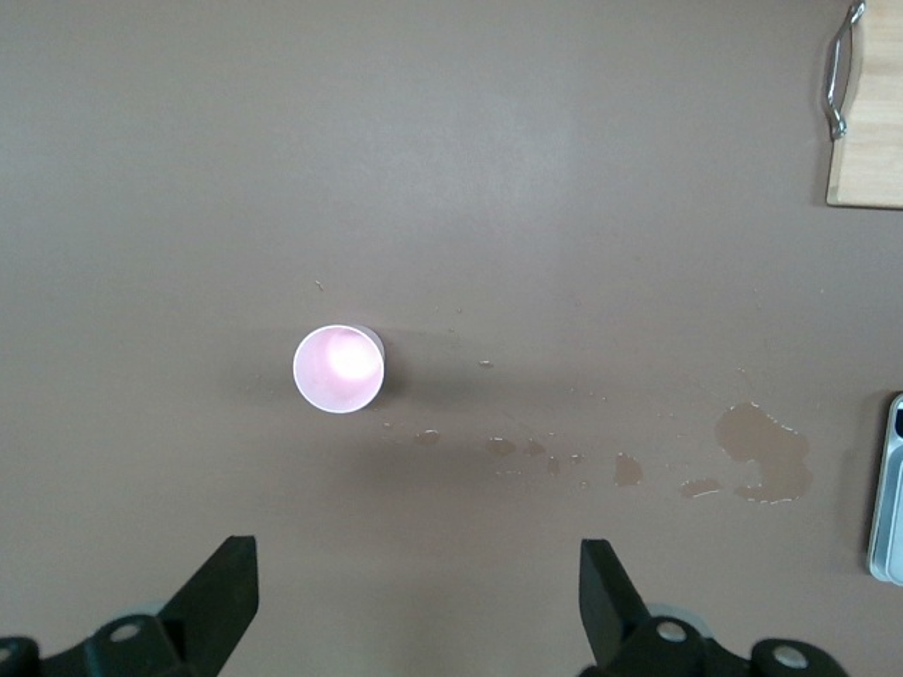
- Given the gripper's current pointing direction, how far ahead of the fingertips is the pink cup (centimeters)?
= 36.9
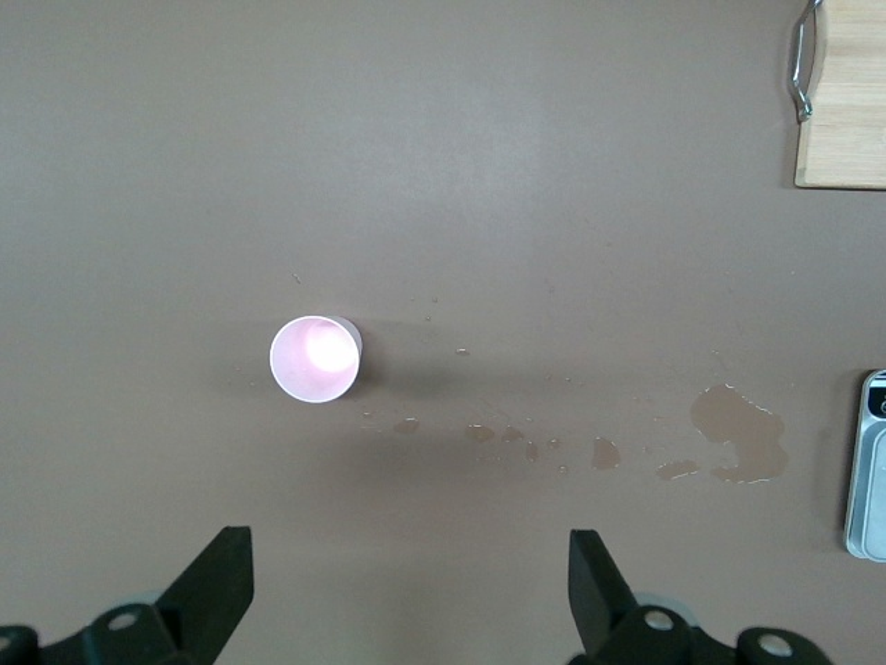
- Given the gripper's current pointing direction, how far ahead of the fingertips is the pink cup (centimeters)?
= 36.8
